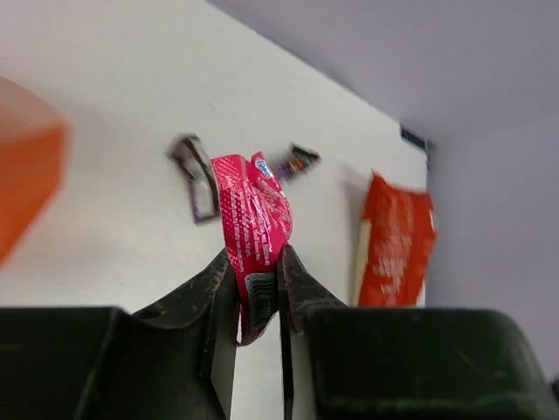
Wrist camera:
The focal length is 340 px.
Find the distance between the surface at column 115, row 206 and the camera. Approx. 43.8 cm.
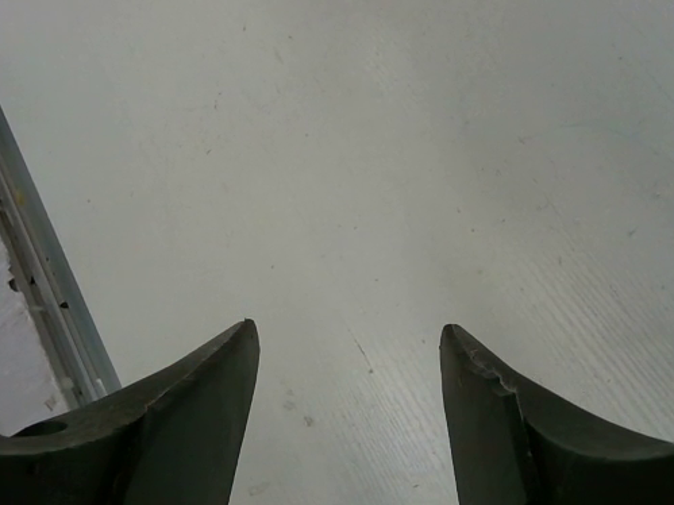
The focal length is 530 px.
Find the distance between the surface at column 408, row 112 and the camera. Approx. 32.1 cm.
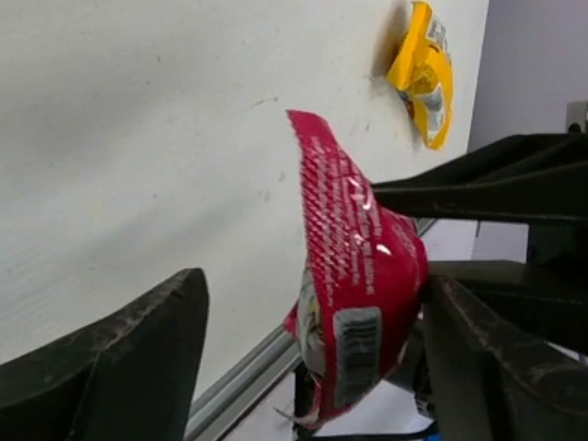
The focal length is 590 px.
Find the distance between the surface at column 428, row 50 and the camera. Approx. 39.2 cm.
